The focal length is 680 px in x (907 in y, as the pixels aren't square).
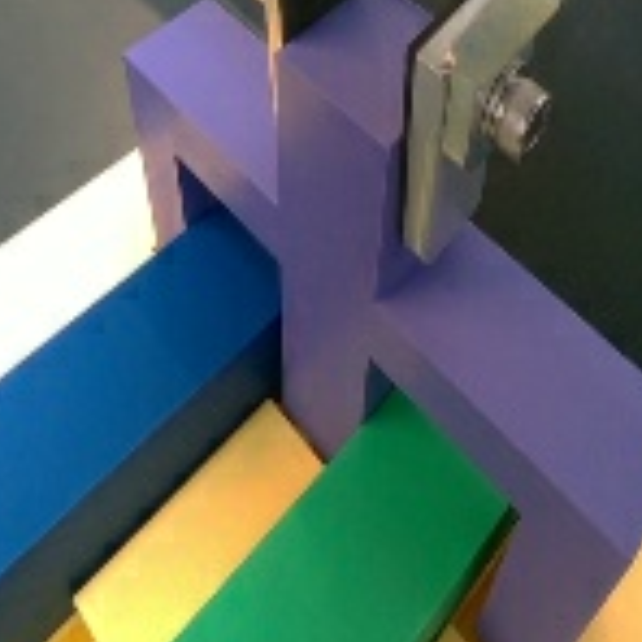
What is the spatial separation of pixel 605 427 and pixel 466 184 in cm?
4.5

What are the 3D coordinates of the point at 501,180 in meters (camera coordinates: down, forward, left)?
(-0.048, 0.303, -0.081)

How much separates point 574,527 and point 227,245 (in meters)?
0.118

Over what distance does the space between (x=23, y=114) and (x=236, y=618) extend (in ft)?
0.869

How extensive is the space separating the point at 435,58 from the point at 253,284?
4.04 inches

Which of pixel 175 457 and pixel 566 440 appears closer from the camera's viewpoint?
pixel 566 440

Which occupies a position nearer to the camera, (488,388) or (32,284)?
(488,388)

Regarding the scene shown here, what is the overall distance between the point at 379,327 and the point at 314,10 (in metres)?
0.051

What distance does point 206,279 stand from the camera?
0.197 meters

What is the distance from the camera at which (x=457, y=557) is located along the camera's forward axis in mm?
160

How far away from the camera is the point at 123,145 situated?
0.335m

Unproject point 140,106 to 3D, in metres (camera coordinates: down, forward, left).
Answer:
(-0.045, 0.190, 0.051)

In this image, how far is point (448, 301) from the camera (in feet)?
0.477

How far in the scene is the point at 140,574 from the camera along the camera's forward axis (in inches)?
7.11

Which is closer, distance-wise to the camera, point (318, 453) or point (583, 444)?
point (583, 444)

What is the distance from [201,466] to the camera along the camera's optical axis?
20.3 cm

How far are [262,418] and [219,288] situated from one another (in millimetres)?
32

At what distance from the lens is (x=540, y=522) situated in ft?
0.441

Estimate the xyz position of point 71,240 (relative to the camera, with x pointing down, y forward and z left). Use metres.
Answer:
(-0.021, 0.237, 0.087)

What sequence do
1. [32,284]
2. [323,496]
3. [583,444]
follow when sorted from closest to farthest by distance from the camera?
[583,444]
[323,496]
[32,284]

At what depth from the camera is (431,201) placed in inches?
4.86

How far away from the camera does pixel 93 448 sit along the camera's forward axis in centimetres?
17.1

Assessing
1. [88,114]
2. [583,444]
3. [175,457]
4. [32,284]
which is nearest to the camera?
[583,444]
